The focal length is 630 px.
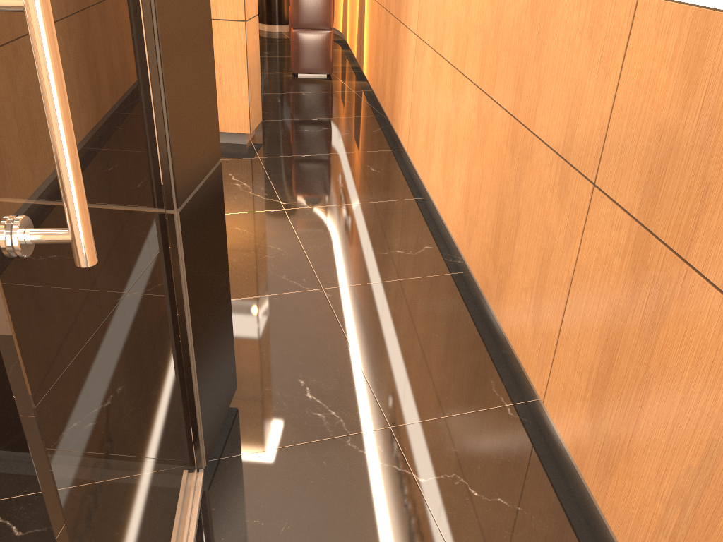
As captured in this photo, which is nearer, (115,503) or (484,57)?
(115,503)

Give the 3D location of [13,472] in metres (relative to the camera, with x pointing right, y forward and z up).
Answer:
(-1.11, 2.00, -0.64)

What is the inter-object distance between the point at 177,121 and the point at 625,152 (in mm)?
1155

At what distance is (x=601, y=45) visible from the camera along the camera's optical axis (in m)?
1.78

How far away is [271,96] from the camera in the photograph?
642 cm

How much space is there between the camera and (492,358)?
8.64ft

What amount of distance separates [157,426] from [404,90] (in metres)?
3.81

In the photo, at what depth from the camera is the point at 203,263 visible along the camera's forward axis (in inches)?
70.6

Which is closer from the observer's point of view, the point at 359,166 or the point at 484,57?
the point at 484,57

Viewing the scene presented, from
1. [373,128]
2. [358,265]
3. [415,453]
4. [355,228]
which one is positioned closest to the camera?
[415,453]

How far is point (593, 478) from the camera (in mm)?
1874

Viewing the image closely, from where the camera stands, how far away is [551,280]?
84.6 inches

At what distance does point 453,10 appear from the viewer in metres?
3.32

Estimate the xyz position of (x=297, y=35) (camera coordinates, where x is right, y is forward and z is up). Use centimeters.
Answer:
(-72, 705, 265)

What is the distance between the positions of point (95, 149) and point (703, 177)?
122 cm

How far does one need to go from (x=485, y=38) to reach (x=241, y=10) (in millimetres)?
2337

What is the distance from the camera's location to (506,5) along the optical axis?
8.31ft

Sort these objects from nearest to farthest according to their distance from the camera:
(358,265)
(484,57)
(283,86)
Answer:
1. (484,57)
2. (358,265)
3. (283,86)

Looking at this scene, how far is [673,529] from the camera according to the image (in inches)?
58.5

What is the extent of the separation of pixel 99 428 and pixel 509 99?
6.77ft

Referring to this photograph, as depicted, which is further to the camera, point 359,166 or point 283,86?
point 283,86

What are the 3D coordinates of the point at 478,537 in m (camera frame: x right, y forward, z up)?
(0.35, 1.85, -0.79)

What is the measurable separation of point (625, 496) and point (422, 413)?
31.4 inches
